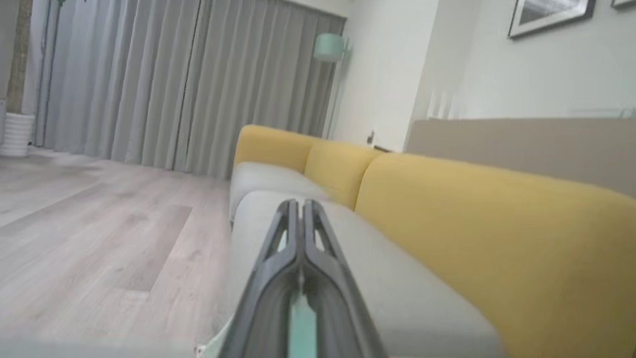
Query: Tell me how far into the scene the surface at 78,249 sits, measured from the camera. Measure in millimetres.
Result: 1254 millimetres.
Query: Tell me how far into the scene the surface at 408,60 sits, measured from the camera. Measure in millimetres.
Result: 2107 millimetres.
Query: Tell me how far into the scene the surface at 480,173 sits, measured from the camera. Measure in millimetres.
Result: 1006 millimetres.
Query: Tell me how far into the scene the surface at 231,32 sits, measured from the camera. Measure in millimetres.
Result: 3383 millimetres.
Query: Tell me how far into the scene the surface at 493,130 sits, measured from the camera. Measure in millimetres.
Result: 1349 millimetres.
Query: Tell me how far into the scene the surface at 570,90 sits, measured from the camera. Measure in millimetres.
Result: 1334 millimetres.
